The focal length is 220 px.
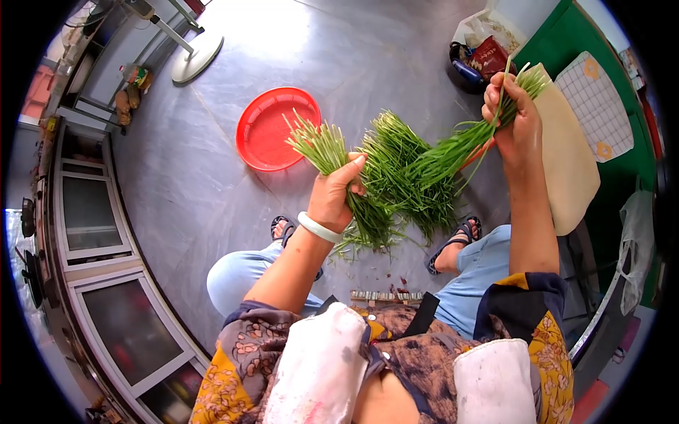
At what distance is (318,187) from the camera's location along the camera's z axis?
0.316 meters

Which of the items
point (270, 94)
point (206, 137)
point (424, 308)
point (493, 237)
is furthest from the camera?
point (206, 137)

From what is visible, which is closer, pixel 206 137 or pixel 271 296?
pixel 271 296

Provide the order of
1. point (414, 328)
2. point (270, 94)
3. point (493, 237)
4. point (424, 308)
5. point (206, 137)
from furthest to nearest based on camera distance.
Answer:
point (206, 137) → point (270, 94) → point (493, 237) → point (424, 308) → point (414, 328)

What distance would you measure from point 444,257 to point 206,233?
0.955 meters

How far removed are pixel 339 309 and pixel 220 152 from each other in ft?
2.871

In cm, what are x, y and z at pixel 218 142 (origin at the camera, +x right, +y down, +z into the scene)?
(-53.4, -29.0, 84.5)

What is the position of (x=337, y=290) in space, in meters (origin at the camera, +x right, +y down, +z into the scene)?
(0.000, 0.301, 0.747)

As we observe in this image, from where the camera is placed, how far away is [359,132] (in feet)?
2.471

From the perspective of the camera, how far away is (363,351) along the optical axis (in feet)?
0.712

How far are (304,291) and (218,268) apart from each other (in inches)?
6.25

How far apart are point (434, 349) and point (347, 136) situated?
2.306 ft

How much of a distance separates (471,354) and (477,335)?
19.1 centimetres

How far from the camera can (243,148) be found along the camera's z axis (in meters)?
0.787

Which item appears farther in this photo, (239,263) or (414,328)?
(239,263)

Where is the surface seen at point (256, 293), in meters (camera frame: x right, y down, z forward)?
(-0.121, 0.129, 0.289)

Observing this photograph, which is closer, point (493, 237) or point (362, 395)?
point (362, 395)

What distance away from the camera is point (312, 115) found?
757 mm

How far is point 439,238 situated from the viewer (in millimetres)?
722

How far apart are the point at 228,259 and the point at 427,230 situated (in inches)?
24.72

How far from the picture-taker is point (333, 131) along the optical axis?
1.075 ft

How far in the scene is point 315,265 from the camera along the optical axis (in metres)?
0.318

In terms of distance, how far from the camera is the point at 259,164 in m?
0.784
